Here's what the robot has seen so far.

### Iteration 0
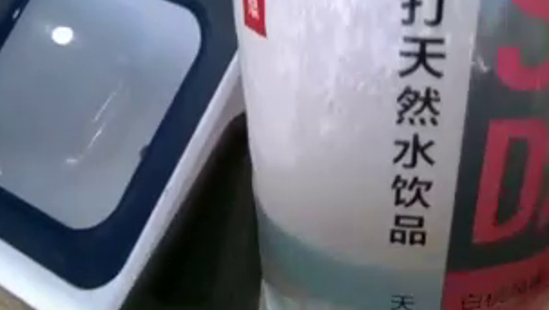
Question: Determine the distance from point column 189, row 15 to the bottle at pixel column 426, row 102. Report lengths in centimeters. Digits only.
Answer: 10.2


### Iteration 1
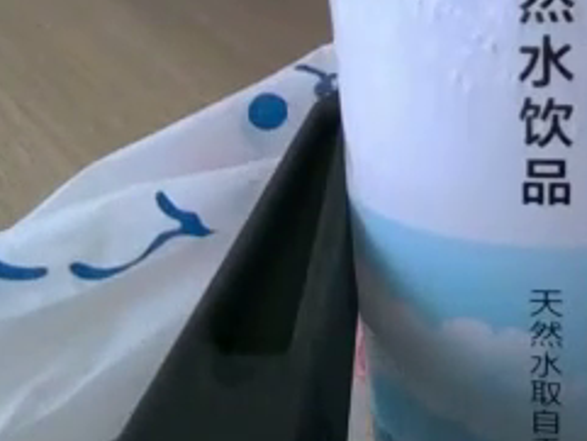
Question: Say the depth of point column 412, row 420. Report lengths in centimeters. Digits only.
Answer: 9.9

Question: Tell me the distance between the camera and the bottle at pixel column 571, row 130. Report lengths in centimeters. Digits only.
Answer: 7.2

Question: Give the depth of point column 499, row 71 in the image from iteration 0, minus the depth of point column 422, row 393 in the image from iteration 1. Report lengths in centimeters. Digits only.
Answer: -2.9

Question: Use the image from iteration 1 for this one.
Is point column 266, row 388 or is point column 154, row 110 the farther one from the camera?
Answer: point column 154, row 110


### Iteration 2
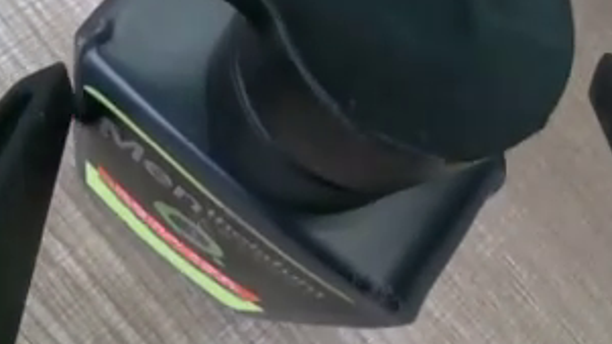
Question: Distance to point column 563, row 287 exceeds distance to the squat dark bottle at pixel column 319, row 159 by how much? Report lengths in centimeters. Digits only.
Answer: 15.3

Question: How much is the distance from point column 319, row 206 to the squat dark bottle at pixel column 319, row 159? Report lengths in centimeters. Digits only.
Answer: 1.9

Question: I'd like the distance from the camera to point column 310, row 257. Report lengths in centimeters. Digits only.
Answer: 9.5


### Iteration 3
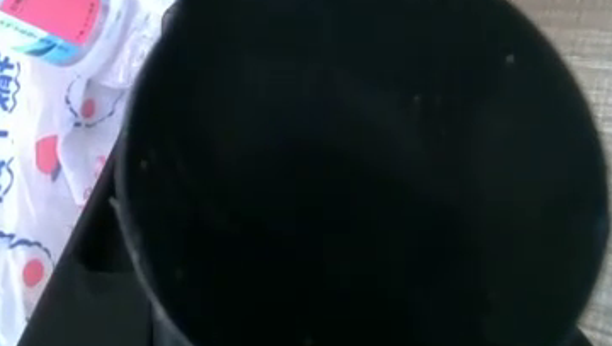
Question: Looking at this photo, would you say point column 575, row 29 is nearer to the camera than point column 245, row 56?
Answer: no

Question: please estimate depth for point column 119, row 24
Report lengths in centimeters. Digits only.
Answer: 30.3

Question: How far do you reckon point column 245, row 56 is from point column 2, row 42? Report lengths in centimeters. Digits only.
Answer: 24.8

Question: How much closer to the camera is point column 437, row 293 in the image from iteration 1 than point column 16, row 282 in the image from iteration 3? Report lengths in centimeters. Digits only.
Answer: 23.9

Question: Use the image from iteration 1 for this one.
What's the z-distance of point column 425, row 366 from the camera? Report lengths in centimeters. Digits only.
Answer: 9.3

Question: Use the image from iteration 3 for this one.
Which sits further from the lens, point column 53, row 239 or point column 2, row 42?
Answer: point column 53, row 239

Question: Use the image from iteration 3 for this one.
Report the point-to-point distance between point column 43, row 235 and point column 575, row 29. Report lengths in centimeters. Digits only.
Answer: 29.8

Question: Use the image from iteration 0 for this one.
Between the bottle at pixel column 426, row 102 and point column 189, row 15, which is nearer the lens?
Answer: bottle at pixel column 426, row 102

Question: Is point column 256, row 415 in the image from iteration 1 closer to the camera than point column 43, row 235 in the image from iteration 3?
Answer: yes

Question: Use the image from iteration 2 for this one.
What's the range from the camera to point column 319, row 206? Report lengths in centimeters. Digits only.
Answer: 8.8

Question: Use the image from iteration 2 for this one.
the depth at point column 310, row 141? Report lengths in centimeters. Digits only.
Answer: 6.8

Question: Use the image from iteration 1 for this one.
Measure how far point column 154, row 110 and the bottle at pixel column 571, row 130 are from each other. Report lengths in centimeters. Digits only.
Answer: 26.3

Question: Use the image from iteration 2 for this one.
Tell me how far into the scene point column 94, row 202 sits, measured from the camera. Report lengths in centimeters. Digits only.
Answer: 18.0

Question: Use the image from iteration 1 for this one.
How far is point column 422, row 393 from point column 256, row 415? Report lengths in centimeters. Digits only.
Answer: 2.7

